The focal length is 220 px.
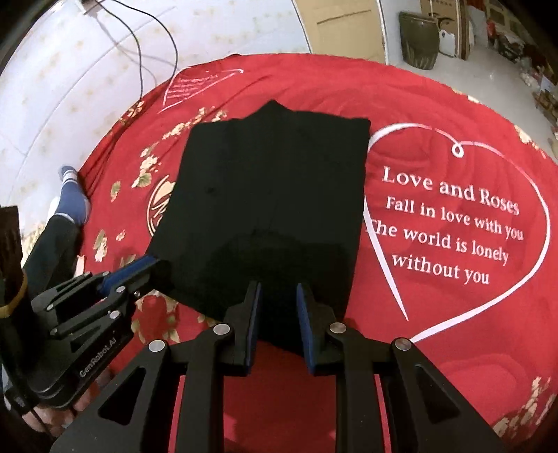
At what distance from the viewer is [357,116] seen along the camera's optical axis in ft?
0.62

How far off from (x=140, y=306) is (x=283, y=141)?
0.729ft

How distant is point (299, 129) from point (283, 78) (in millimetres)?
194

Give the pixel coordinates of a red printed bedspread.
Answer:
(453, 115)

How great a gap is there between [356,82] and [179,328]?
363 millimetres

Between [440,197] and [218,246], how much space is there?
0.18m

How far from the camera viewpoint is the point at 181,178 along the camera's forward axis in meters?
0.20

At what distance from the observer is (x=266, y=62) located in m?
0.38

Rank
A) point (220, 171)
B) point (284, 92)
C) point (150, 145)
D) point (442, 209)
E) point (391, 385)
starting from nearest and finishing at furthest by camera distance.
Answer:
point (391, 385) → point (442, 209) → point (220, 171) → point (284, 92) → point (150, 145)

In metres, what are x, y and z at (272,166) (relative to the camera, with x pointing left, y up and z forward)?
(0.004, 0.051, 0.159)

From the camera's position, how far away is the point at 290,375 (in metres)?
0.12

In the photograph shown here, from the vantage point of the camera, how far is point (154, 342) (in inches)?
2.51

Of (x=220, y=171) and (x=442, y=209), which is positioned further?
(x=220, y=171)

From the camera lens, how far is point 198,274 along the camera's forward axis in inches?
5.96

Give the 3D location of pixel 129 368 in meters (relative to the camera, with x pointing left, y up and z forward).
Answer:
(0.050, -0.046, 0.049)

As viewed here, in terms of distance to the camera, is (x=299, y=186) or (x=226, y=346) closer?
(x=226, y=346)

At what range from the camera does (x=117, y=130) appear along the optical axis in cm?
40.1

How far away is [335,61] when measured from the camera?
28.4 centimetres
